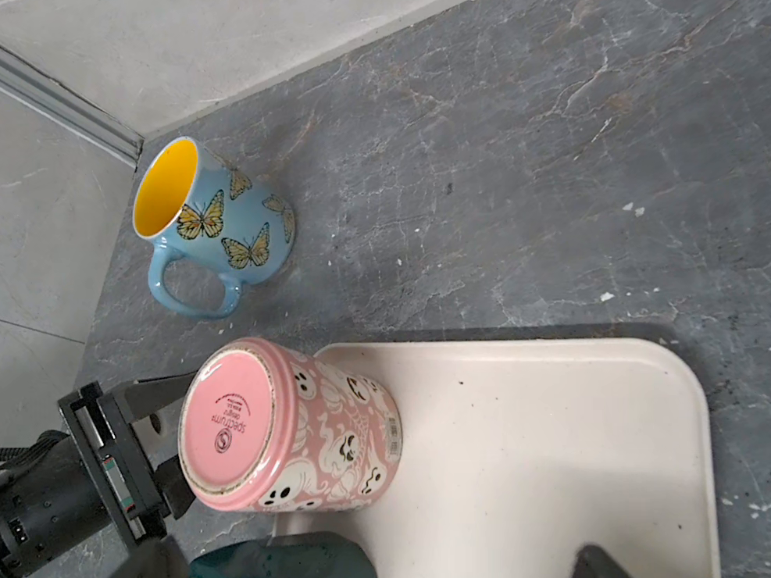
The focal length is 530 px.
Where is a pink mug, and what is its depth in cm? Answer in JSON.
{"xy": [291, 433], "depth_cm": 26.7}
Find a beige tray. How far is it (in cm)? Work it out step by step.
Location: (557, 437)
Edge pixels: (357, 540), (715, 513)
Apparent size = √((715 - 357)² + (540 - 513)²) = 359 px
True size ≈ 20.5 cm
Distance from the camera = focal length · true size / apparent size = 530 · 20.5 / 359 = 30.3 cm
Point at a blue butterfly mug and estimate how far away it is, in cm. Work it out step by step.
Location: (208, 215)
Edge pixels: (135, 195), (267, 278)
Apparent size = √((267 - 135)² + (278 - 195)²) = 156 px
True size ≈ 13.0 cm
Distance from the camera = focal length · true size / apparent size = 530 · 13.0 / 156 = 44.2 cm
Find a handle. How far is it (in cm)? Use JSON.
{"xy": [166, 255], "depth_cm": 42.3}
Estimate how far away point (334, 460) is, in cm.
29.6
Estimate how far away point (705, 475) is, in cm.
24.1
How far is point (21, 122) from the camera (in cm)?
70.6
